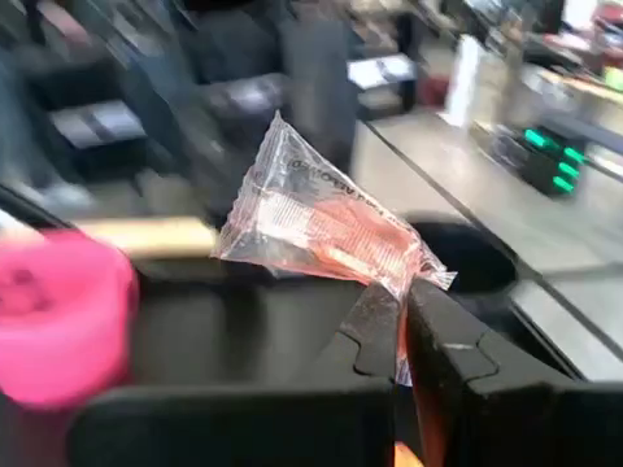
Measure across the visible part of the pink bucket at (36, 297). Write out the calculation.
Actual size ≈ 16.6 cm
Edges: (38, 243), (38, 406)
Size in pixels = 406 − 243 = 163 px
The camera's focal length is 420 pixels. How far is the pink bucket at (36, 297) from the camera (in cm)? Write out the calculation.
Distance = focal length × actual size / size in pixels = 420 × 16.6 / 163 = 42.8 cm
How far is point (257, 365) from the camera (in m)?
0.477
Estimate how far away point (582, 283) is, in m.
2.258
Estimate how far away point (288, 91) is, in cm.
22.0
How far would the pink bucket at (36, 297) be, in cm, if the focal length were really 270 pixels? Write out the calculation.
Distance = focal length × actual size / size in pixels = 270 × 16.6 / 163 = 27.5 cm
